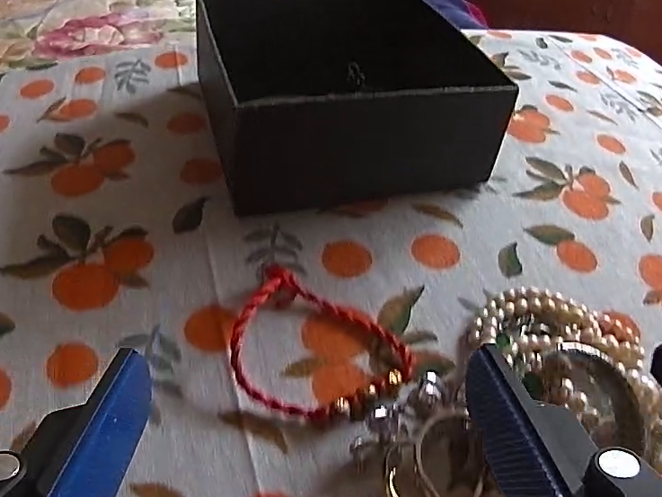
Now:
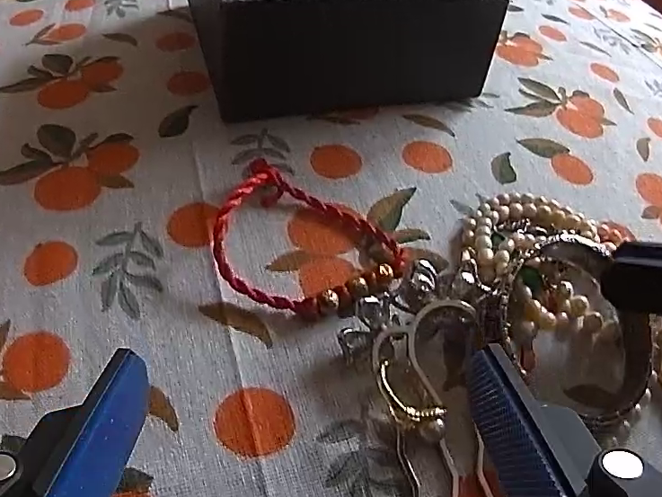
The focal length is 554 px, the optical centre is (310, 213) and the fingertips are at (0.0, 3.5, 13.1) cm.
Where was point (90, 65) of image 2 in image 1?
[102, 148]
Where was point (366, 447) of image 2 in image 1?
out of view
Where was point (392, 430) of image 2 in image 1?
out of view
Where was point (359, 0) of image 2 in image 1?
[371, 101]
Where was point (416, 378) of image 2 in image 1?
[422, 484]
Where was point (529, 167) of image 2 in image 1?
[535, 257]
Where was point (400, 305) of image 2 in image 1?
[408, 414]
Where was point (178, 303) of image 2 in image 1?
[197, 410]
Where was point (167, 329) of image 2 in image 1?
[188, 436]
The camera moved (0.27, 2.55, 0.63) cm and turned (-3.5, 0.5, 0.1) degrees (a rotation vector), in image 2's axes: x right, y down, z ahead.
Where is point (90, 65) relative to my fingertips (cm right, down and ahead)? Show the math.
Same point in image 1: (102, 148)
Lens distortion: too large to triangulate
Depth by eye ~ 25.5 cm
Right of the camera ~ -11.0 cm
Down from the camera ~ -7.4 cm
From the fingertips = (right, down, depth) - fingertips = (-11.0, -7.4, 25.5) - (0.0, 3.5, 13.1) = (-11.0, -10.9, 12.4) cm
If I closed now, would that point be between the fingertips? no
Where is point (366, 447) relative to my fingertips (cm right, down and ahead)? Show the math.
Same point in image 1: out of view, so can't triangulate
Depth by eye ~ 13.8 cm
Right of the camera ~ 1.5 cm
Down from the camera ~ 6.2 cm
From the fingertips = (right, down, depth) - fingertips = (1.5, 6.2, 13.8) - (0.0, 3.5, 13.1) = (1.5, 2.7, 0.7) cm
If I closed now, would that point be between the fingertips? no
